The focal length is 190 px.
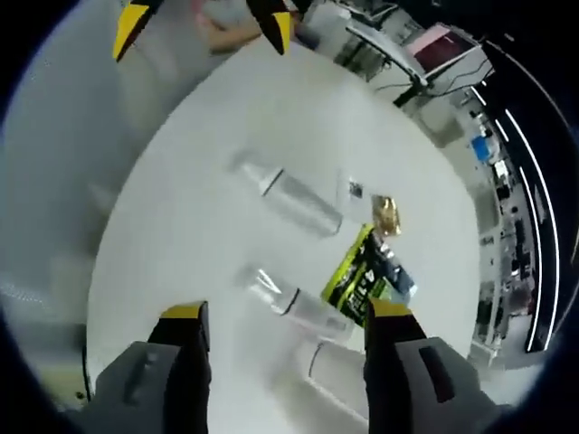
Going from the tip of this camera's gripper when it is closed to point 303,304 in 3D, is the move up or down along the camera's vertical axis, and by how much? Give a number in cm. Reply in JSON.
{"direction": "down", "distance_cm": 1.9}

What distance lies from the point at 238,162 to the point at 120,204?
0.446 feet

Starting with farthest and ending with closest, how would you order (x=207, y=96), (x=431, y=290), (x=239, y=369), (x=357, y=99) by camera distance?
(x=357, y=99) > (x=431, y=290) > (x=207, y=96) > (x=239, y=369)

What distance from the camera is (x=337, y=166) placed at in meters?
0.255

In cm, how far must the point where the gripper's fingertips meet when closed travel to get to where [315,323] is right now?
5.1

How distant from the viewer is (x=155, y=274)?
13.9cm

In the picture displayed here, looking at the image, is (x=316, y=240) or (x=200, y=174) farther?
(x=316, y=240)

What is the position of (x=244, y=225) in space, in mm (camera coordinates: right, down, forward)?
(-40, 7, 185)

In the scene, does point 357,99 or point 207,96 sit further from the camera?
point 357,99

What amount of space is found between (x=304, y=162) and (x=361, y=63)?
172.6 cm

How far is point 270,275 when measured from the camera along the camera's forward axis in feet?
0.594

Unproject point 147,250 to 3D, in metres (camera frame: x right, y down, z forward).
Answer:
(-0.126, 0.029, 0.142)

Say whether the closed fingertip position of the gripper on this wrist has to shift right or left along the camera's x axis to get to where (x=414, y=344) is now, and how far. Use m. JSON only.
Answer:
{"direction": "right", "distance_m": 0.042}

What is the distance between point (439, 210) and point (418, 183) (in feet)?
0.375

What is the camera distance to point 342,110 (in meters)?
0.304

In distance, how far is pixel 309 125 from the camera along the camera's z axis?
10.14 inches

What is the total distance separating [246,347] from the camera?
15.2cm

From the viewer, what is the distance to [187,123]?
0.610 ft

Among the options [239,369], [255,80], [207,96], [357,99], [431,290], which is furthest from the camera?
[357,99]

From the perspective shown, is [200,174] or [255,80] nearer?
[200,174]

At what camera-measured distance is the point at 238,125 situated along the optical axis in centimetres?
21.1

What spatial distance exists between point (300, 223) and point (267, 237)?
0.040 metres

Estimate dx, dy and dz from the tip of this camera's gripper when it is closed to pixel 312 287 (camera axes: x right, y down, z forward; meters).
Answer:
(0.017, 0.018, 0.068)

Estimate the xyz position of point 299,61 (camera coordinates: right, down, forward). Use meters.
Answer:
(0.031, -0.339, 0.312)

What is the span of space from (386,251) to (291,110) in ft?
0.817

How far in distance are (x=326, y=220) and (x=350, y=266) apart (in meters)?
0.075

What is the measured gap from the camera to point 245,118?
21.8 cm
